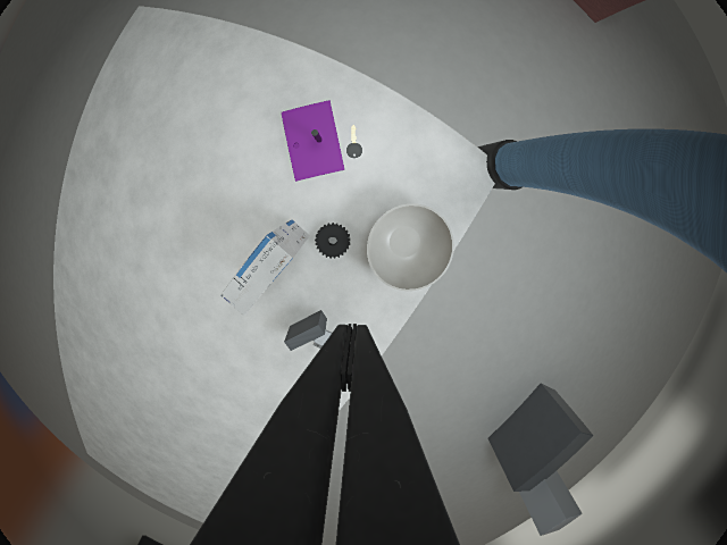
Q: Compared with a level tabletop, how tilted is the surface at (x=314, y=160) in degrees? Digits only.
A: 0
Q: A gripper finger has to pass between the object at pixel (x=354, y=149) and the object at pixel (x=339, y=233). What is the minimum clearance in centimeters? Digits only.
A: 10.7
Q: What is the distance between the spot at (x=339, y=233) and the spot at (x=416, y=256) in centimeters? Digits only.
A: 13.5
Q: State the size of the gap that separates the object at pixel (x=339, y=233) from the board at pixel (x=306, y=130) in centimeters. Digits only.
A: 7.8
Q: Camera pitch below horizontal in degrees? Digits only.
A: 72
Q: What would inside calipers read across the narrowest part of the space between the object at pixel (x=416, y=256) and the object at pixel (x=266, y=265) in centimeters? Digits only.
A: 8.9
